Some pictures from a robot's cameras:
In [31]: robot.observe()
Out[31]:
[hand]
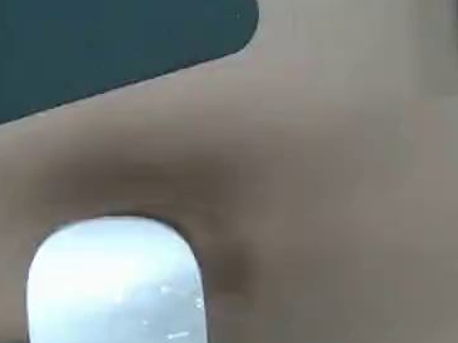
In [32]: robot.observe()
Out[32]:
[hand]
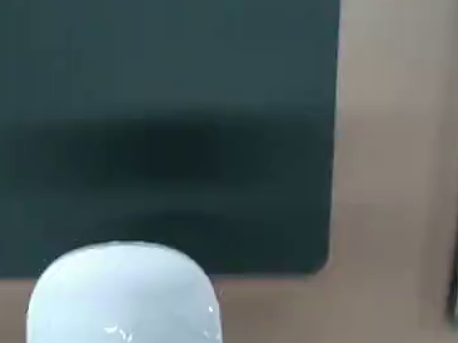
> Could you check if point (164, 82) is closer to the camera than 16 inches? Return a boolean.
True
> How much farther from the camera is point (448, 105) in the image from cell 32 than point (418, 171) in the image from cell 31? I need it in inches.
2.1 inches.
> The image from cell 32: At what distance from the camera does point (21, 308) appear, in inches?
9.2 inches.
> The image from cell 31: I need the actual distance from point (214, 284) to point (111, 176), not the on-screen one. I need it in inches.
2.1 inches.
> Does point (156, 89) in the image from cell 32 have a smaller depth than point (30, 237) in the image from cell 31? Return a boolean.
False
